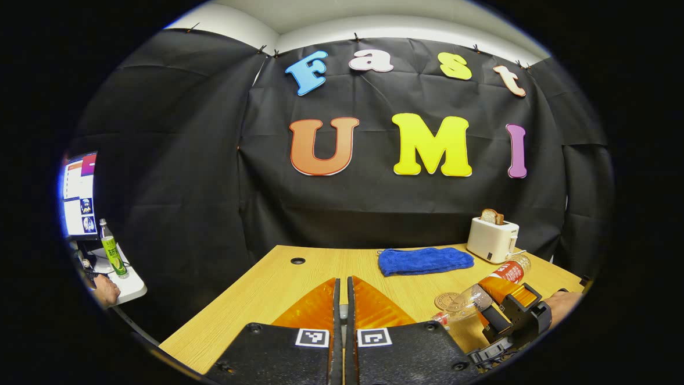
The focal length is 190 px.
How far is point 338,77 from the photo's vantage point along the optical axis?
746mm

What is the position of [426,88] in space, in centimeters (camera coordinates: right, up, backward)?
(37.5, 54.1, -65.1)

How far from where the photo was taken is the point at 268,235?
77.4 centimetres

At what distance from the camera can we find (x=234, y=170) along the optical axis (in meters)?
0.73

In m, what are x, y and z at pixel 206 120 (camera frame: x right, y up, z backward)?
(-0.576, 0.355, -0.577)

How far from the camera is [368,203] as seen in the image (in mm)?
704

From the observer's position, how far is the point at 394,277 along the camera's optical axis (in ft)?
1.58

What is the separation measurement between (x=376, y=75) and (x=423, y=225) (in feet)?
2.58

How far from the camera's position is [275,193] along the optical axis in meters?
0.75

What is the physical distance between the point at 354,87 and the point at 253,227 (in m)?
0.87

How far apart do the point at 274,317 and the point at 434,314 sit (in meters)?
0.35

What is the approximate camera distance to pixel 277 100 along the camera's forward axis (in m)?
0.78

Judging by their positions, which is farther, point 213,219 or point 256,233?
point 256,233

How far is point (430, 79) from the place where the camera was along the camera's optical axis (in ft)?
2.11

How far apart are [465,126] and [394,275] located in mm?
721

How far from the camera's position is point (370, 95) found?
716 mm

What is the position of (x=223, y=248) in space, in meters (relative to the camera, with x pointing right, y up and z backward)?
(-0.522, -0.270, -0.659)

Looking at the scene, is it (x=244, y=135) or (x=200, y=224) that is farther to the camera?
(x=244, y=135)

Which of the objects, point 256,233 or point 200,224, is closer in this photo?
point 200,224

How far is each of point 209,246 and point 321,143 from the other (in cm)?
69.1

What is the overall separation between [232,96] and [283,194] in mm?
618
